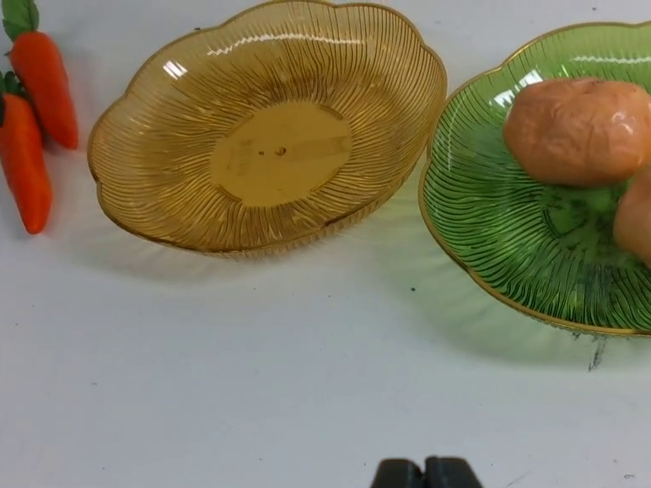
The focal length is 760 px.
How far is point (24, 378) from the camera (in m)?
0.477
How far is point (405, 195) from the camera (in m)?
0.506
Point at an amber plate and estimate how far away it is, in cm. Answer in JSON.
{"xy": [259, 137], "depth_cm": 52.9}
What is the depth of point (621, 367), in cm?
40.5
